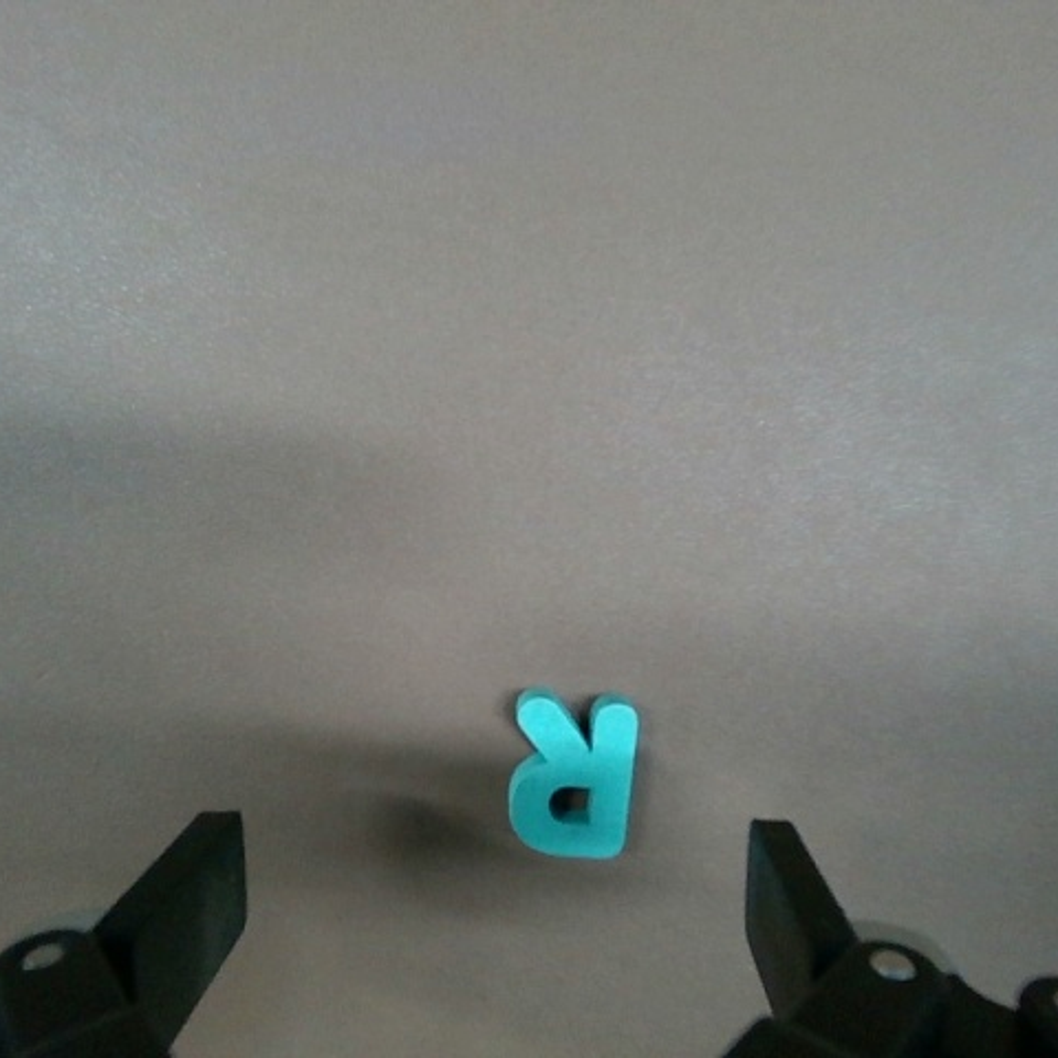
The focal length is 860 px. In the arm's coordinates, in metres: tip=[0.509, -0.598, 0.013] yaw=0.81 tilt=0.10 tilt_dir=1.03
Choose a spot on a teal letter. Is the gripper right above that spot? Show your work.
Teal letter: at (591, 832)
Where the gripper would land: (494, 820)
Gap right in the picture ≈ 0.020 m
Gap up in the picture ≈ 0.000 m
Picture right, in the arm's axes = (cos(yaw), sin(yaw)) = (cos(0.81), sin(0.81)) = (0.689, 0.724)
Picture up, in the arm's axes = (-sin(yaw), cos(yaw)) = (-0.724, 0.689)
Move = gap right × picture right + gap up × picture up = 0.020 × (0.689, 0.724) + 0.000 × (-0.724, 0.689) = (0.014, 0.014) m
Goal = tip + move = (0.509, -0.598) + (0.014, 0.014) = (0.523, -0.584) m
Length of the move = √(0.014² + 0.014²) = 0.01980 m
Lined up (within 0.02 m)? 0.01980 < 0.02, so yes
